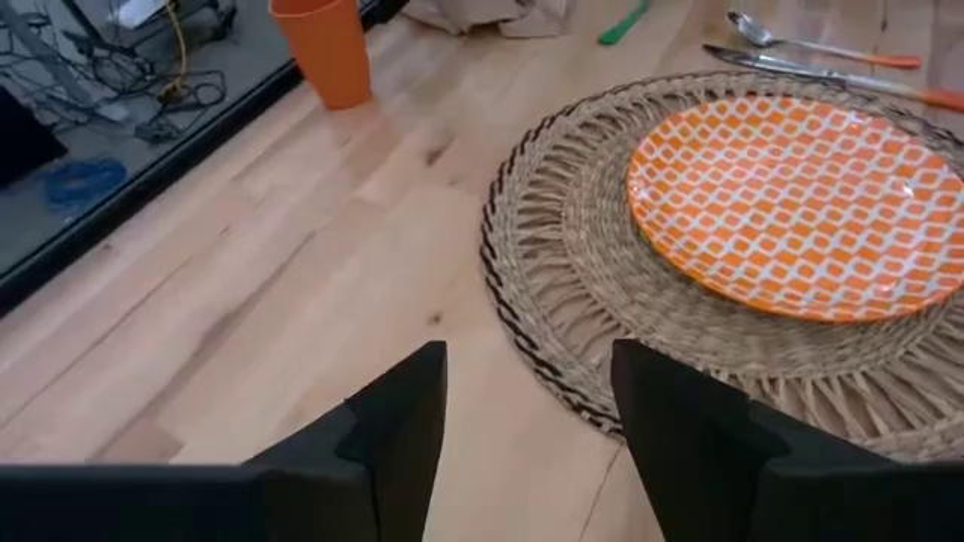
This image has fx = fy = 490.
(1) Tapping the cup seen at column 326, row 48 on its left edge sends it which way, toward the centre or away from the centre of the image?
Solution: Toward the centre
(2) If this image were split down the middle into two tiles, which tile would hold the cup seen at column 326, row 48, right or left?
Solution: Left
